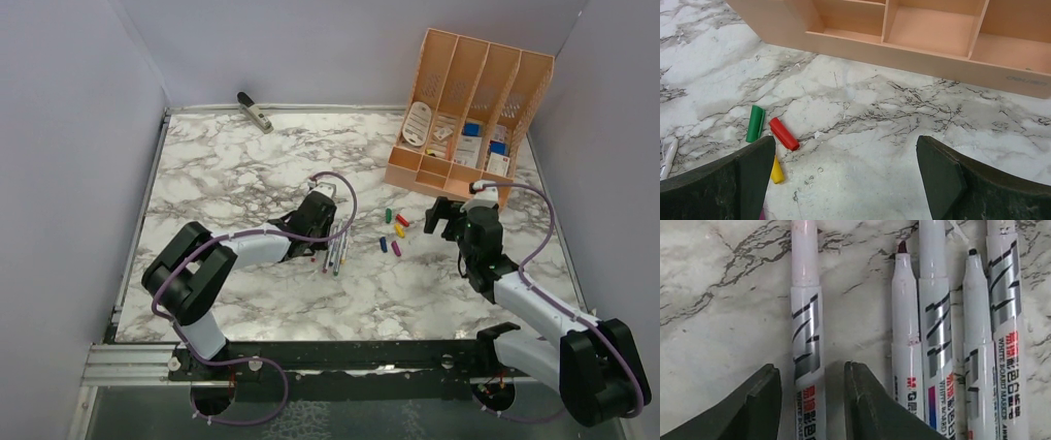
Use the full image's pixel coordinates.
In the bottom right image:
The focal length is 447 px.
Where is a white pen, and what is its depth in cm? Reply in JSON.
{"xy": [804, 323], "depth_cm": 14.3}
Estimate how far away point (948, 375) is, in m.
0.148
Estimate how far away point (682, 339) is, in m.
0.148
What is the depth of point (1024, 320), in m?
0.156
